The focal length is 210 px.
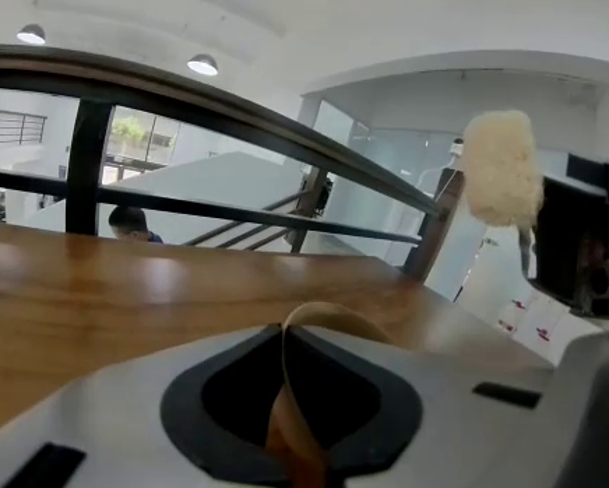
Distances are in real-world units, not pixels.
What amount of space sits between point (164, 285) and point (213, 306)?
0.068m

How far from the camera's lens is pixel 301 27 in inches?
104.33

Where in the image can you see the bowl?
(337, 316)

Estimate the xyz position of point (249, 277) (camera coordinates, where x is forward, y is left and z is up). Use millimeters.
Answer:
(327, 87, -54)

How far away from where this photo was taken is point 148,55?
3.513m

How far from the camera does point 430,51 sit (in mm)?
1194

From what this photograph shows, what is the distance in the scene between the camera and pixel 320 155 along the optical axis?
19.69 inches

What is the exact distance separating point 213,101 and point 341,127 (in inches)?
173.53

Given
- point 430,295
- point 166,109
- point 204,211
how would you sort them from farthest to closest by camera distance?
point 430,295 > point 204,211 > point 166,109

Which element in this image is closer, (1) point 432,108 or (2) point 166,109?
(2) point 166,109

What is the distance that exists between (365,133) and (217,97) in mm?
4729

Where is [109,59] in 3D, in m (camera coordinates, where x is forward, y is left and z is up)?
(0.173, 0.301, 0.287)

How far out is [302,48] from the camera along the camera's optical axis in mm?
2602

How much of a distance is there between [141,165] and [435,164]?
865.1 cm

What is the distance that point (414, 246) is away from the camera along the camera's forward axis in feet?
4.010

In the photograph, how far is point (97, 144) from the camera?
232 mm

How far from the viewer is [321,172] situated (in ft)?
7.815

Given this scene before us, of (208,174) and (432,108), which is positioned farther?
(432,108)
